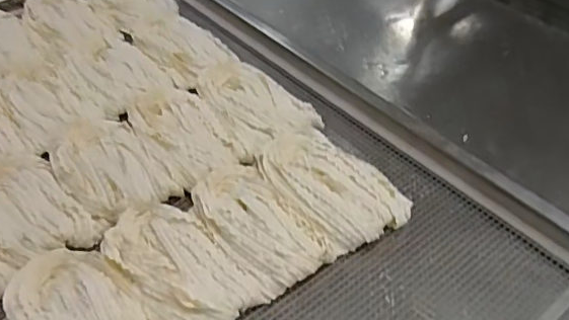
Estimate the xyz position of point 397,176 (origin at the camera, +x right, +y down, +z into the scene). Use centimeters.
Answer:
(11.6, 1.8, 58.2)

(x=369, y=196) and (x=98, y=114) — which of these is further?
(x=98, y=114)

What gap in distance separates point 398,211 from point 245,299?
16.2 cm

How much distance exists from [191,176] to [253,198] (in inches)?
2.65

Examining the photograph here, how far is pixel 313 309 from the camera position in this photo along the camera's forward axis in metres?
0.47

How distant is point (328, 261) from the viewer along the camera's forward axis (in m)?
0.49

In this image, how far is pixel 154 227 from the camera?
1.717 feet

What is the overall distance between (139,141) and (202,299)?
0.688 feet

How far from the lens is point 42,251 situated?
496 millimetres

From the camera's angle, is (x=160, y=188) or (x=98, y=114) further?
(x=98, y=114)

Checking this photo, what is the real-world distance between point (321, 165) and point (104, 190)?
0.667 feet

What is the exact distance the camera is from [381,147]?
61.1cm

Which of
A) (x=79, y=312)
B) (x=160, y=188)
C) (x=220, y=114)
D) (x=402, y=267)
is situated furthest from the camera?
(x=220, y=114)

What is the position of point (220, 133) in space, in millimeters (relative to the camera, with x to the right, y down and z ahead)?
(-64, -26, 605)

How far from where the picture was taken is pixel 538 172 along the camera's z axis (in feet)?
1.94

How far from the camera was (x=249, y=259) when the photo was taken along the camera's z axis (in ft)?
1.59

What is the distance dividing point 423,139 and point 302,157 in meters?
0.13

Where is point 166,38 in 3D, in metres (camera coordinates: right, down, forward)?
(-0.142, -0.147, 0.732)

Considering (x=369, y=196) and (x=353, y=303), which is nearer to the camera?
(x=353, y=303)

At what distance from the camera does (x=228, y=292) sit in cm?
46.3

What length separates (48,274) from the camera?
1.618ft

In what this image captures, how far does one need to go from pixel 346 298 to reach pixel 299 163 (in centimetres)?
15.4

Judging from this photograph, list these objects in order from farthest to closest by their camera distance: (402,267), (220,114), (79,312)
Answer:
(220,114), (402,267), (79,312)
